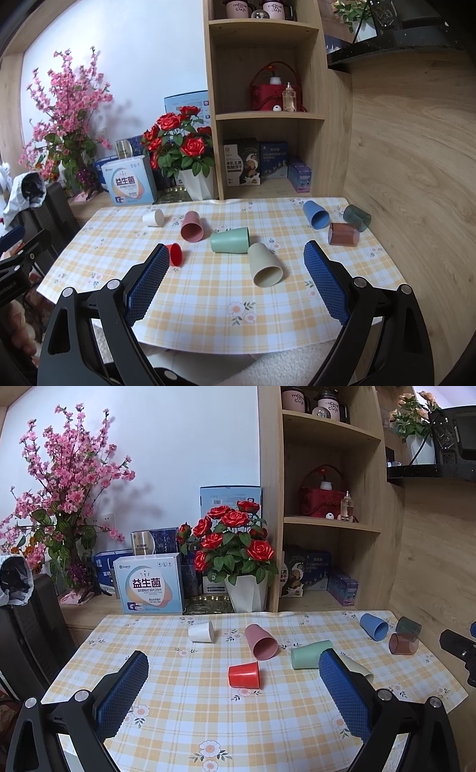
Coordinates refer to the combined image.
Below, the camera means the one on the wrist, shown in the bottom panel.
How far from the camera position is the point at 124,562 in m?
0.755

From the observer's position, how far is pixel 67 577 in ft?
2.821

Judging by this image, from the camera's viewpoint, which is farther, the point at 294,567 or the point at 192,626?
the point at 294,567

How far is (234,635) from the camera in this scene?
2.138ft

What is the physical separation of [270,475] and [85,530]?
0.910 metres

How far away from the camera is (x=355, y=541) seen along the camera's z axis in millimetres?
860

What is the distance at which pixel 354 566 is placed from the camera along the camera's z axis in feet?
2.925

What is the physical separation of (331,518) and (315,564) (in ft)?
0.884

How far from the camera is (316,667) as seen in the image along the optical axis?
48.8cm

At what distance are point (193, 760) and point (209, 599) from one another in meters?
0.729

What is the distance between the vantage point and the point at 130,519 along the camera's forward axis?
3.201 ft

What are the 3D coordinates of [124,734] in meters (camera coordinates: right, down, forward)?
(-0.227, 0.308, 0.292)

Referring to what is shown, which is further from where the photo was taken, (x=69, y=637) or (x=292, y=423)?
(x=69, y=637)

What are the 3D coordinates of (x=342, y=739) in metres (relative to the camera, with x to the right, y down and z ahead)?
(0.211, 0.312, 0.288)

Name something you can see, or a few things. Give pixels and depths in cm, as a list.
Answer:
- table (268, 736): 31.9 cm

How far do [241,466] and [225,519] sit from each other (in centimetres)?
49.2

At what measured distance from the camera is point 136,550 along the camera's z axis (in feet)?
2.799

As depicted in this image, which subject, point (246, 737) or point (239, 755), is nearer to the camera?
point (239, 755)
